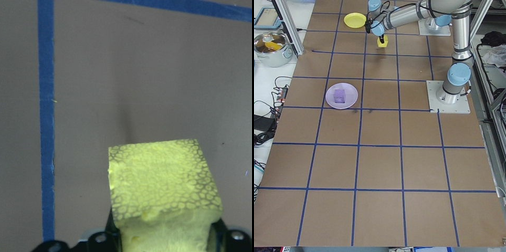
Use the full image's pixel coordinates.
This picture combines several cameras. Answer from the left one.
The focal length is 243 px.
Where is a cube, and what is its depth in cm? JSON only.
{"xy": [162, 189], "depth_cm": 13.4}
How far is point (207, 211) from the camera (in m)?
0.124
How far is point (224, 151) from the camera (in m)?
0.229
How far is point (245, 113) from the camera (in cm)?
22.0
